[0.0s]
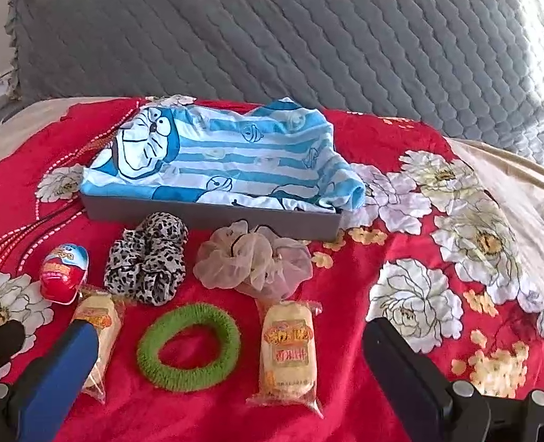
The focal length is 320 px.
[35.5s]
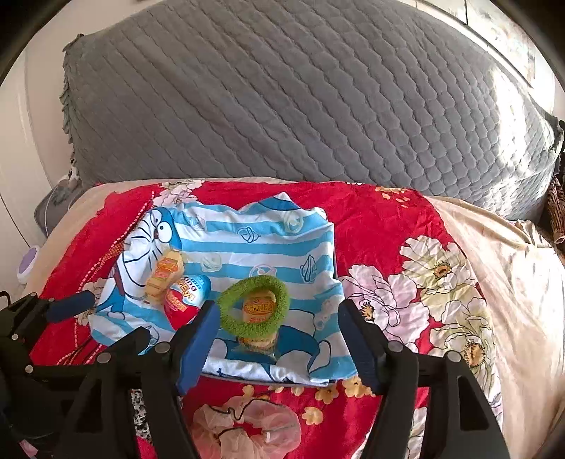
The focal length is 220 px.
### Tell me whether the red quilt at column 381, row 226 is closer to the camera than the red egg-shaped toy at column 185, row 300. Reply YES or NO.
NO

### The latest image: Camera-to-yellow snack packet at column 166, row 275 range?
26.4 centimetres

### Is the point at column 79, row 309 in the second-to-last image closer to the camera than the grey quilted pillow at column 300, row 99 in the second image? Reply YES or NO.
YES

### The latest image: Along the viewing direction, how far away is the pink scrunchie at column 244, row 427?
14.1 centimetres

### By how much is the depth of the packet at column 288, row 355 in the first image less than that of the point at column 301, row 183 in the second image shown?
24.5 centimetres

